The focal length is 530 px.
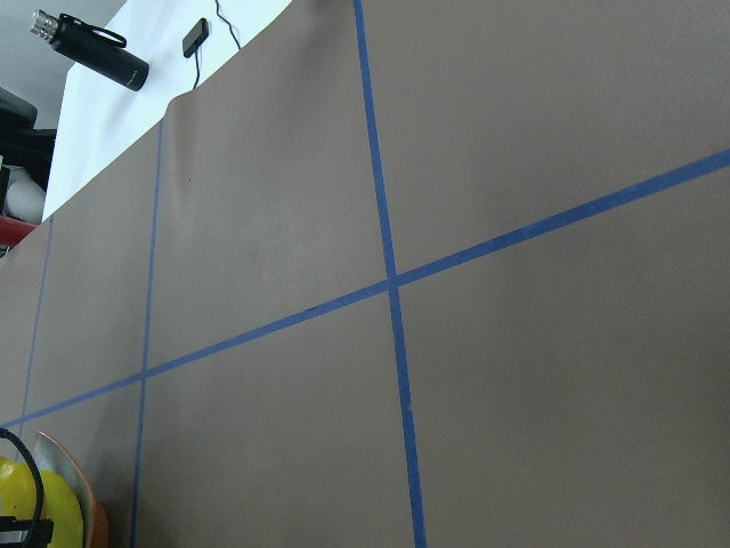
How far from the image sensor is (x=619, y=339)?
0.318 meters

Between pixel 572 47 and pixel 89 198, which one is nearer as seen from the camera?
pixel 572 47

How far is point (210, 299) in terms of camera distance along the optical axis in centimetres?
61.3

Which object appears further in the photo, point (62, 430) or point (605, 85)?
point (62, 430)

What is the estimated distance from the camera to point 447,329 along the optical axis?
0.397 meters

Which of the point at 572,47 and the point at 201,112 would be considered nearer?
the point at 572,47

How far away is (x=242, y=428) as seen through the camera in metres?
0.523

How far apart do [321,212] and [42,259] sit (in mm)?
773

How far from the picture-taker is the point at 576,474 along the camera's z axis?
1.035 ft

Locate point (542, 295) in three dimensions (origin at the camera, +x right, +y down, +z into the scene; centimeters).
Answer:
(12.0, 1.6, 35.5)

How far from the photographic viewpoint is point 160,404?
62.9cm

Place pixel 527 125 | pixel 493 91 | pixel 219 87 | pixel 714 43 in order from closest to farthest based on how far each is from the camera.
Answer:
pixel 714 43
pixel 527 125
pixel 493 91
pixel 219 87

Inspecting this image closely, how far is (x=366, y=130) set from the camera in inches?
19.94

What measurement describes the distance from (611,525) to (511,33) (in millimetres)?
358

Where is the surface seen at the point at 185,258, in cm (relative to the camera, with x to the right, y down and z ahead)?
(-23.0, -1.7, 67.2)

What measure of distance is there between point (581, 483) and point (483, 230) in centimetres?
18.3

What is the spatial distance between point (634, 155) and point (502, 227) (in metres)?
0.097

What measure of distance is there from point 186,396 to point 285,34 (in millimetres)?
445

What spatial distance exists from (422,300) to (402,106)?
0.186m

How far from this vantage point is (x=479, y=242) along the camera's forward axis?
1.302 feet

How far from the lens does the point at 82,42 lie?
3.579 ft

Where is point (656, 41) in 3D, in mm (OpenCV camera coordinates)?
(192, -152, 345)

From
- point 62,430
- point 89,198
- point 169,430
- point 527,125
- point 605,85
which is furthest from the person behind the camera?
point 89,198
